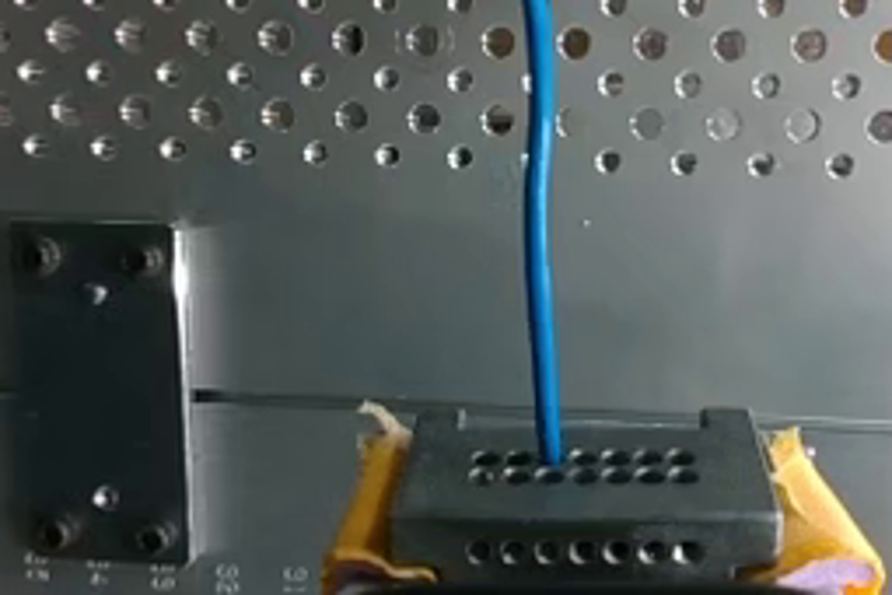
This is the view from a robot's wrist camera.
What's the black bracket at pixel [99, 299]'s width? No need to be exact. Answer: 0.05 meters
